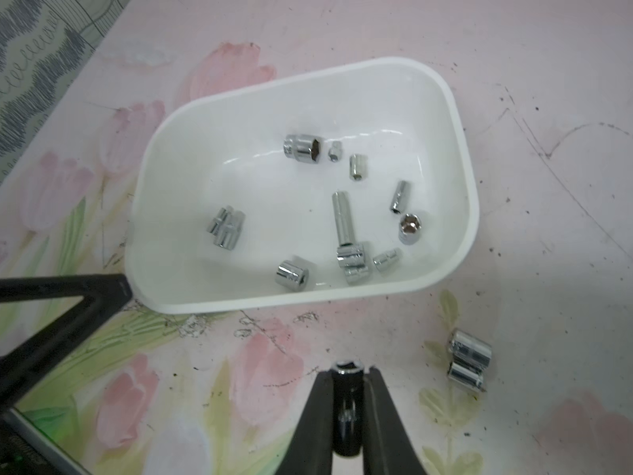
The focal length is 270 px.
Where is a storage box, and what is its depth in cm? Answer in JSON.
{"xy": [277, 205], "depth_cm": 25.5}
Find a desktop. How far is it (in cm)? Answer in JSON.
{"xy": [586, 205], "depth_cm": 20.8}
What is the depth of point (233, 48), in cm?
33.7
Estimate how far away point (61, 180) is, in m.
0.322
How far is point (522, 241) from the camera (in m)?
0.209
